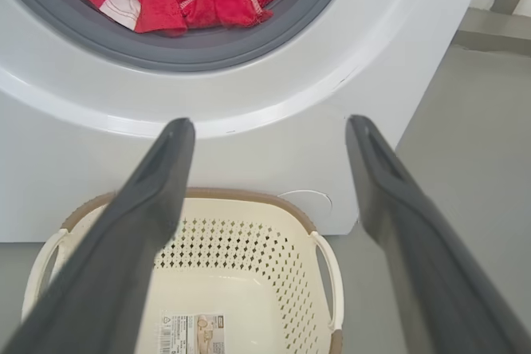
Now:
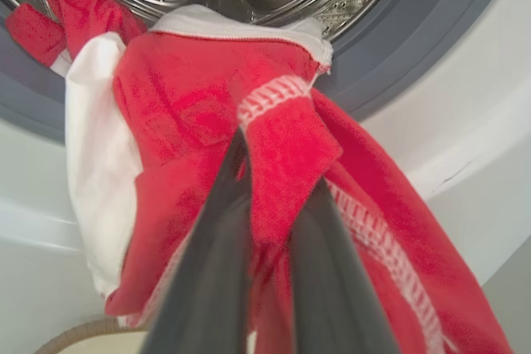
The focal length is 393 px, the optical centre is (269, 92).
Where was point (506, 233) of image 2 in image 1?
[389, 124]
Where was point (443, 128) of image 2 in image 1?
[337, 48]
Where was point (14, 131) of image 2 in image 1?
[76, 47]
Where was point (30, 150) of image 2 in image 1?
[85, 60]
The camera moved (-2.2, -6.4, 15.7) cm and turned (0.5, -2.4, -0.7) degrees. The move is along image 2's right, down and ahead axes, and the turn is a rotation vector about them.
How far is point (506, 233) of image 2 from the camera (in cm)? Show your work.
Same point in image 1: (389, 124)
Lens distortion: small
With the camera's turn undone = (389, 124) rotated by (-0.5, 2.4, 0.7) degrees = (407, 130)
Shift in y = 130 - 233 = -103 px
Pixels from centre = 130 - 92 = 38 px
Depth = (focal length * move down - pixels from centre * move ahead) / shift = (393 * (-6.4) - 38 * 15.7) / (-103) = (-2515.2 - 596.6) / (-103) = -3111.8 / (-103) = 30.2 cm
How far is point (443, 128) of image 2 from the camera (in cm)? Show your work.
Same point in image 1: (337, 48)
Lens distortion: small
With the camera's turn undone = (337, 48) rotated by (-0.5, 2.4, 0.7) degrees = (355, 52)
Shift in x = 355 - 443 = -88 px
Pixels from centre = 355 - 269 = 86 px
Depth = (focal length * move right - pixels from centre * move ahead) / shift = (393 * (-2.2) - 86 * 15.7) / (-88) = (-864.6 - 1350.2) / (-88) = -2214.8 / (-88) = 25.2 cm
